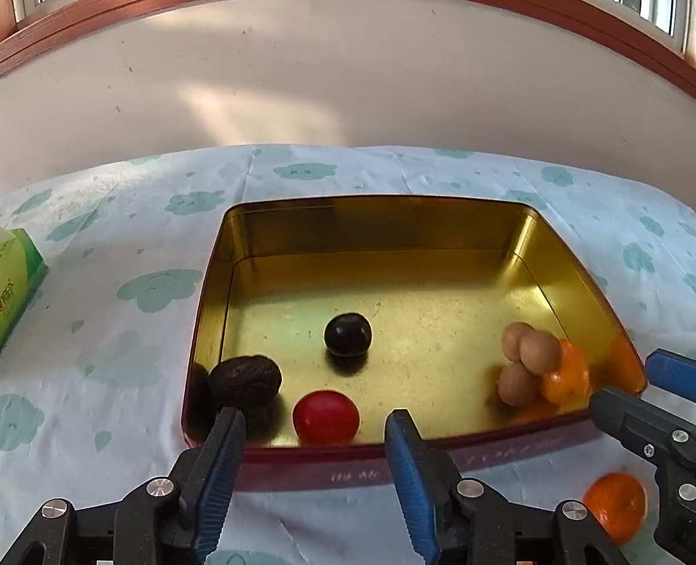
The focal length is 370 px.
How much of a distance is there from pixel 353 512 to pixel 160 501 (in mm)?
112

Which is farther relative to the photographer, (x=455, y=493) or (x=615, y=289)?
(x=615, y=289)

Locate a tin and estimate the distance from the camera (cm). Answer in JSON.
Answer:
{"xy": [485, 458], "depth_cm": 15.0}

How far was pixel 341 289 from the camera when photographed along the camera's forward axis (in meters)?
0.256

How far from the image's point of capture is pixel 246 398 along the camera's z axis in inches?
6.47

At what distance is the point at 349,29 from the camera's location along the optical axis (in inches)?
17.45

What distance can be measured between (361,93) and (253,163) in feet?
0.744

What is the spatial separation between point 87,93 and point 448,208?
1.979 feet

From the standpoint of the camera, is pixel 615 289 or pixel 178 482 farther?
pixel 615 289

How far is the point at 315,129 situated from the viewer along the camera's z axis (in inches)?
21.66

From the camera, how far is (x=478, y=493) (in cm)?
7.1

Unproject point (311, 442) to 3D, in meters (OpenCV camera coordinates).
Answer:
(-0.016, 0.074, 0.160)

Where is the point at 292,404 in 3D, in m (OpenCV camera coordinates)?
(-0.029, 0.065, 0.188)

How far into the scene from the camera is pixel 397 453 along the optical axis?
9.9 centimetres

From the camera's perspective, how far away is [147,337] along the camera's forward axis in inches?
8.52

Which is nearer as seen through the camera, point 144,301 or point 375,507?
point 375,507

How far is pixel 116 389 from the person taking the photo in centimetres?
18.5

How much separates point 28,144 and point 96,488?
0.708 meters
